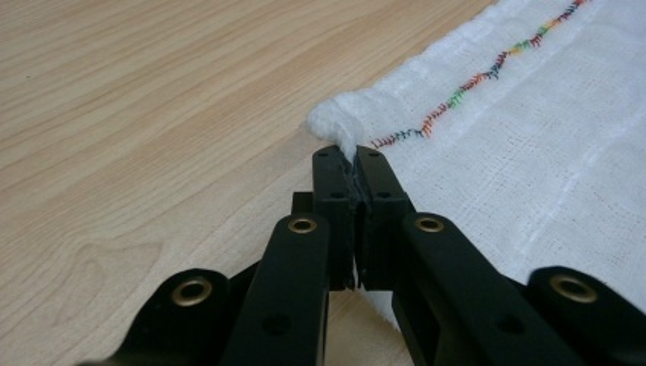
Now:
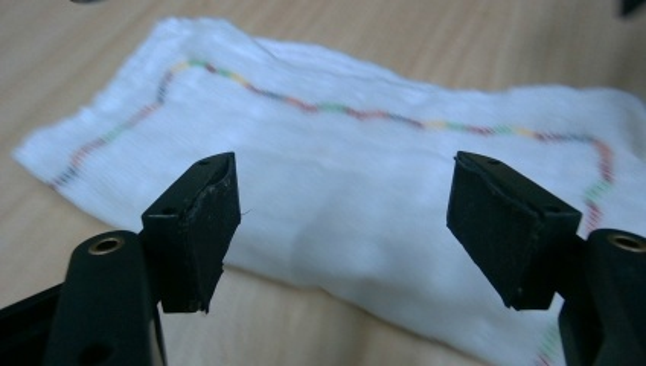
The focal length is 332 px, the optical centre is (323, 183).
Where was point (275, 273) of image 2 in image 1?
out of view
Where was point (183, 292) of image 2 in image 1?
on the gripper
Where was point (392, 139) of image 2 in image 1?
out of view
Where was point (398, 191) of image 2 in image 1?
out of view
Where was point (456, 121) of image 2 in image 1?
out of view
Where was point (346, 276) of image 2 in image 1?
out of view
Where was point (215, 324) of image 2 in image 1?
out of view
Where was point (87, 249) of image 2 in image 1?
on the gripper
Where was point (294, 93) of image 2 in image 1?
out of view
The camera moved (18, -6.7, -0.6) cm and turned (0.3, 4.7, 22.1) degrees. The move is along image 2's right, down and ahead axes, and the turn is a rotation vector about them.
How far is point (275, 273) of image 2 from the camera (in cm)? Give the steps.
In image 1: out of view, so can't triangulate
Depth by eye ~ 14.3 cm
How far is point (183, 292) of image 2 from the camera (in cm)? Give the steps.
In image 1: it moves with the camera, so can't triangulate
Depth by eye ~ 7.3 cm
